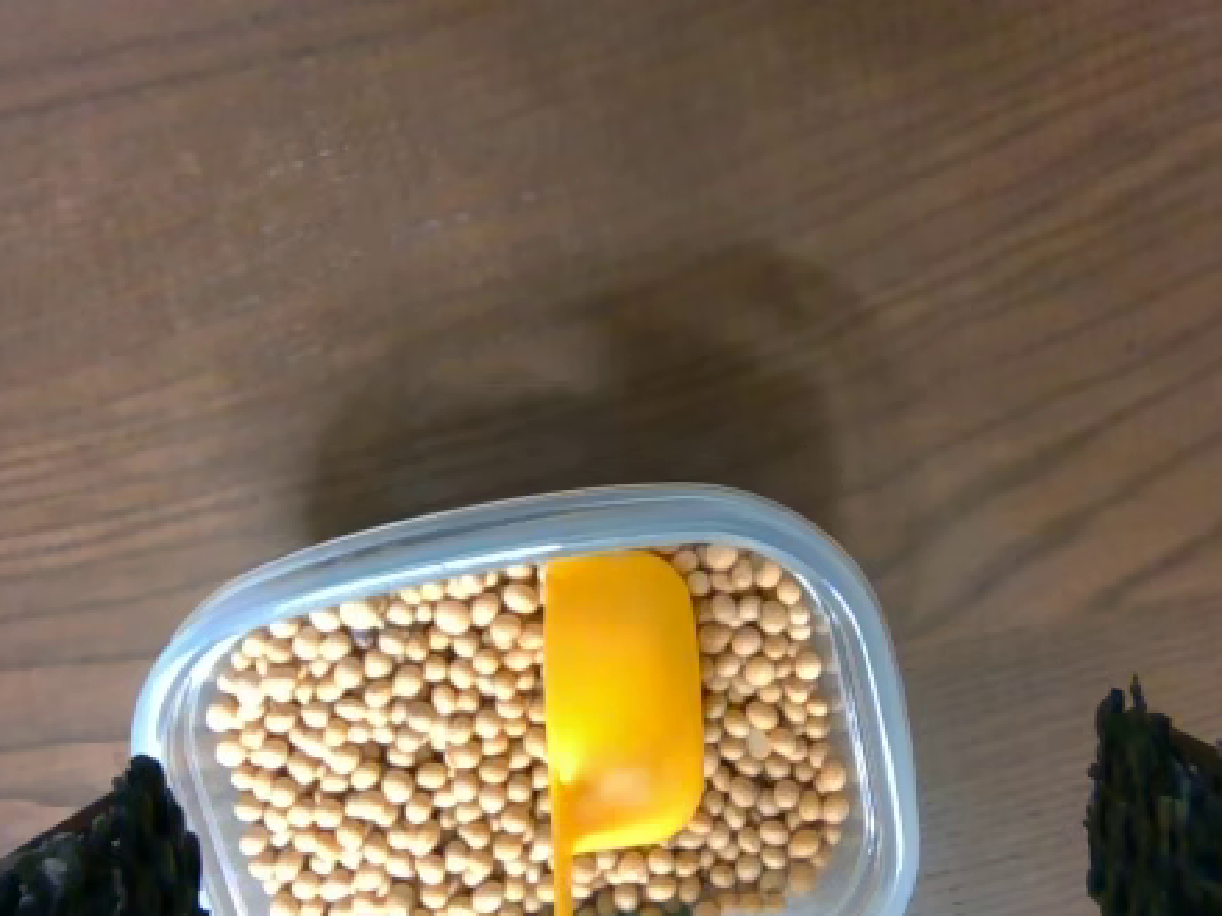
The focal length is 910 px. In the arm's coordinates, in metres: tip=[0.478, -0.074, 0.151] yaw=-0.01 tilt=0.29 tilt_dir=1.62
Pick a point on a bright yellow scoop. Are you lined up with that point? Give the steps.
Bright yellow scoop: at (624, 658)
Spot straight below the gripper: (617, 599)
Gap right in the picture ≈ 0.001 m
Gap up in the picture ≈ -0.012 m
Picture right, in the arm's axes = (cos(yaw), sin(yaw)) = (cos(-0.01), sin(-0.01)) = (1.000, -0.010)
Picture up, in the arm's axes = (-sin(yaw), cos(yaw)) = (0.010, 1.000)
Move = gap right × picture right + gap up × picture up = 0.001 × (1.000, -0.010) + (-0.012) × (0.010, 1.000) = (0.001, -0.012) m
Target = tip + move = (0.478, -0.074) + (0.001, -0.012) = (0.479, -0.086) m
Distance to move = √(0.001² + (-0.012)²) = 0.012 m
Lined up (within 0.02 m)? 0.012 < 0.02, so yes
